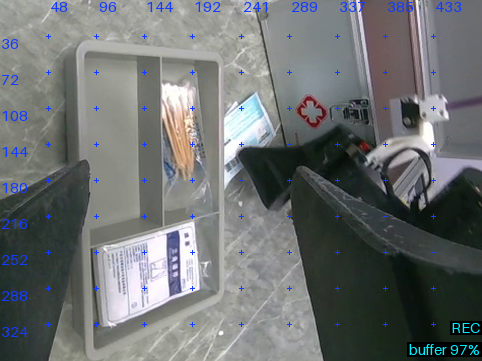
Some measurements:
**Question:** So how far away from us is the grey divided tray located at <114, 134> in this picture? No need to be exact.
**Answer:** 33 cm

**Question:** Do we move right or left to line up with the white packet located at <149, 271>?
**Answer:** left

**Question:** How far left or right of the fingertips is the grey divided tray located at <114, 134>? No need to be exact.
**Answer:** left 7 cm

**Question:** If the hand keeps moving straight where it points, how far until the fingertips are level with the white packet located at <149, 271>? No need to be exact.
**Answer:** 4 cm

